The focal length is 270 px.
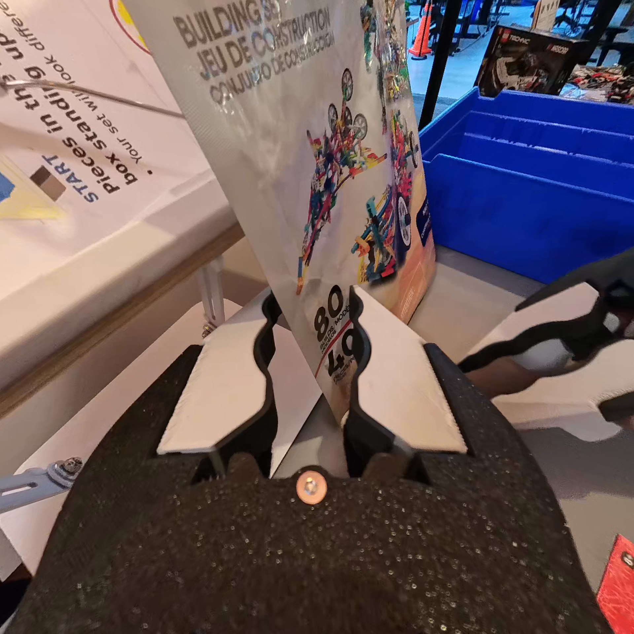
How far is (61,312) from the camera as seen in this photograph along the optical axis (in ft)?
0.205

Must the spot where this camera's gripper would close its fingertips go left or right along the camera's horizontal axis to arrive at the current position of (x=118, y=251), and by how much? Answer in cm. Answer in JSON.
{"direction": "left", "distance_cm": 5.2}

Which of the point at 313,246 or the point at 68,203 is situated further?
the point at 313,246

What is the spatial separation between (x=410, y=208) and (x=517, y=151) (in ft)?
0.926

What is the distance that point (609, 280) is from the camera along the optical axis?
0.158 m

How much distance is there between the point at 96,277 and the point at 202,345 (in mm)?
37

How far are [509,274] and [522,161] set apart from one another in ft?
0.637

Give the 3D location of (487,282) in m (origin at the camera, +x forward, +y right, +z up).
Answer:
(0.290, 0.186, 0.038)

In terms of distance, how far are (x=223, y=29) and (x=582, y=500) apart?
0.299m

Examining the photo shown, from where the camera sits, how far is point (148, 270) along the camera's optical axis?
79 millimetres

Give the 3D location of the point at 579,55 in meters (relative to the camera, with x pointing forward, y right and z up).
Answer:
(1.011, 0.996, 0.995)

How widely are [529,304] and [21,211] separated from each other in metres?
0.256

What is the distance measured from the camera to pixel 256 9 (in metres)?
0.073

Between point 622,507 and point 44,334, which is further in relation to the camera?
point 622,507

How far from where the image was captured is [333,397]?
175 mm

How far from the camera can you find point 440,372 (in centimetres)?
8.2

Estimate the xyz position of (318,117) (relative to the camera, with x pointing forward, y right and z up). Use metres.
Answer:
(0.103, 0.000, 0.077)

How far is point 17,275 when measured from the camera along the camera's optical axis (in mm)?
73

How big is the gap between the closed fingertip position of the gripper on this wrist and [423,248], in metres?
0.148

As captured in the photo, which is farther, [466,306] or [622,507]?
[466,306]

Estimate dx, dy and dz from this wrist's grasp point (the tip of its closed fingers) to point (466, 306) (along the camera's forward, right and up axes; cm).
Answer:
(12.1, 15.3, -0.5)

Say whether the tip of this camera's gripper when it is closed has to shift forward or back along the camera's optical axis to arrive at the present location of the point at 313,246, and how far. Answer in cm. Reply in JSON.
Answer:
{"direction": "back", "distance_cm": 3.5}

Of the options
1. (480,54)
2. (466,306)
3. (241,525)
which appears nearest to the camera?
(241,525)

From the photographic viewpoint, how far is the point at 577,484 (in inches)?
7.12

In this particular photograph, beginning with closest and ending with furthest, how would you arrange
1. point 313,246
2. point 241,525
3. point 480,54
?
point 241,525
point 313,246
point 480,54

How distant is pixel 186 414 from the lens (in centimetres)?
6.9

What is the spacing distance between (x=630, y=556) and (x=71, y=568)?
27.5 cm
